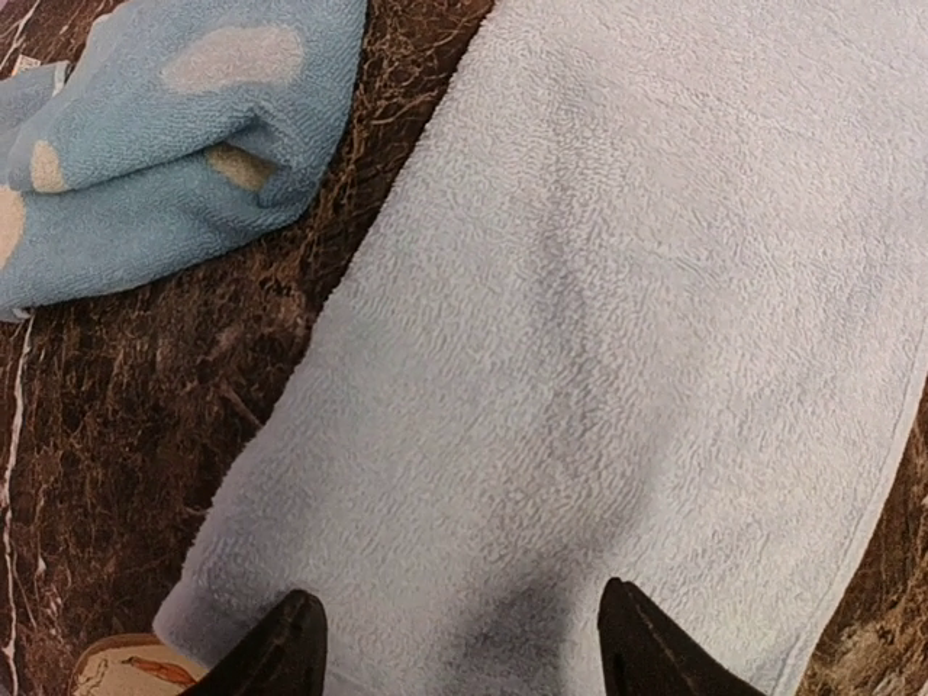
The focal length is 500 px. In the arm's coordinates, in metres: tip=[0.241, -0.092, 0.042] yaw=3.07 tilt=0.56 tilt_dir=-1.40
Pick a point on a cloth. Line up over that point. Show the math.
Cloth: at (616, 344)
Spot straight below the gripper: (474, 584)
Gap right in the picture ≈ 0.035 m
Gap up in the picture ≈ 0.058 m
Picture right, in the arm's axes = (cos(yaw), sin(yaw)) = (cos(3.07), sin(3.07)) = (-0.997, 0.072)
Picture up, in the arm's axes = (-sin(yaw), cos(yaw)) = (-0.072, -0.997)
Move = gap right × picture right + gap up × picture up = 0.035 × (-0.997, 0.072) + 0.058 × (-0.072, -0.997) = (-0.039, -0.055) m
New position = tip + move = (0.241, -0.092) + (-0.039, -0.055) = (0.202, -0.147) m
Length of the move = √((-0.039)² + (-0.055)²) = 0.067 m
Lined up to begin with (within 0.02 m)? 0.067 ≥ 0.02, so no
